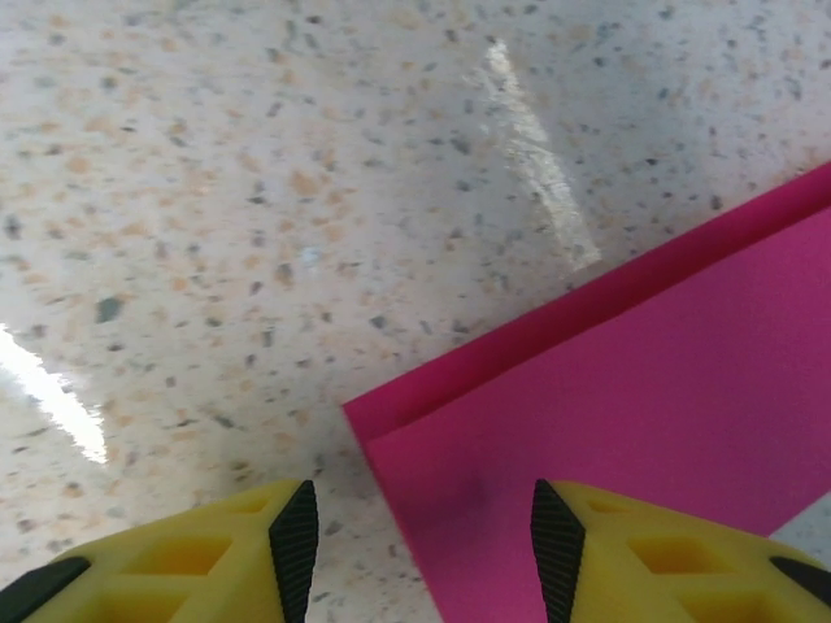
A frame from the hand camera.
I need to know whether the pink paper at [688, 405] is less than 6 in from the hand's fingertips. yes
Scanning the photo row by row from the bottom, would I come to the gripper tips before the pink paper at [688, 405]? yes
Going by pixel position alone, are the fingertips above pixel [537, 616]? yes
